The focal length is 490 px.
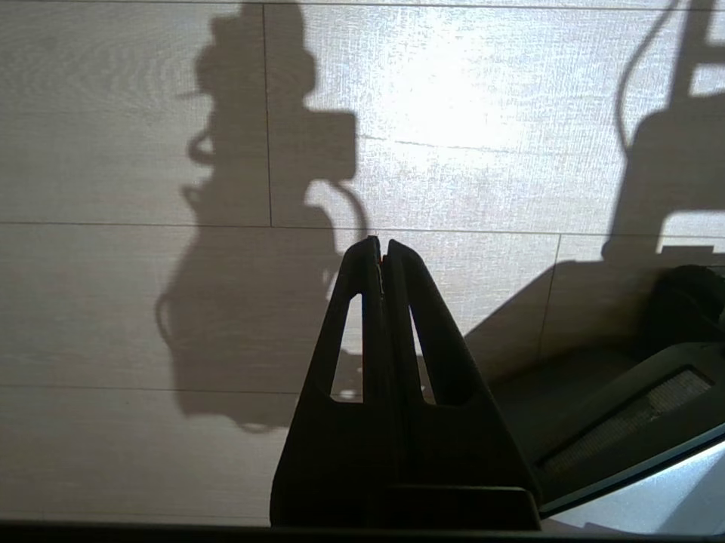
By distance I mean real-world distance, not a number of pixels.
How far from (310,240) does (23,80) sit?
284 mm

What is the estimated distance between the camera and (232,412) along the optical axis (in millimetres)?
541

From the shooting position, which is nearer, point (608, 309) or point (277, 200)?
point (277, 200)

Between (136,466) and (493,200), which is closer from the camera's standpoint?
(493,200)

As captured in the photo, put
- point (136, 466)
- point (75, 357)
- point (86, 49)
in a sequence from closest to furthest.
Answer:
point (86, 49) → point (75, 357) → point (136, 466)

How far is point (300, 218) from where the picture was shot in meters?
0.46

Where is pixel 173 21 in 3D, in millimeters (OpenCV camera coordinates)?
(-156, -205, 396)

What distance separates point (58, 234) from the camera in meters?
0.46

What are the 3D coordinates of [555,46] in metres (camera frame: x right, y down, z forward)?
(0.157, -0.185, 0.412)

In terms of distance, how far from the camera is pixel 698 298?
0.42 meters

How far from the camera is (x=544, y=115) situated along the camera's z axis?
1.419ft

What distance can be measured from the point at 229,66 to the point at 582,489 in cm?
40.6

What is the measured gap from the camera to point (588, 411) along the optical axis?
34.3cm

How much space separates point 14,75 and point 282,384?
37.9 centimetres

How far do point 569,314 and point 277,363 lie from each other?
0.30 m

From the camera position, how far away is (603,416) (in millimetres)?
329

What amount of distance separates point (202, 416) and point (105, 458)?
0.14 meters

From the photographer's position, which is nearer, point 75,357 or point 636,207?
point 636,207

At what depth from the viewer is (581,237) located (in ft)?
1.55

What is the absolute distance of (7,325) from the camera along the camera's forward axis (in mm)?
498

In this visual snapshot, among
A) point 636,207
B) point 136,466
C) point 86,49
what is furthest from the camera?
point 136,466

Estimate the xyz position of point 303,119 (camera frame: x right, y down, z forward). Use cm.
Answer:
(-5.3, -13.3, 42.9)

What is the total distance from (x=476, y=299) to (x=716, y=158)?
0.24m
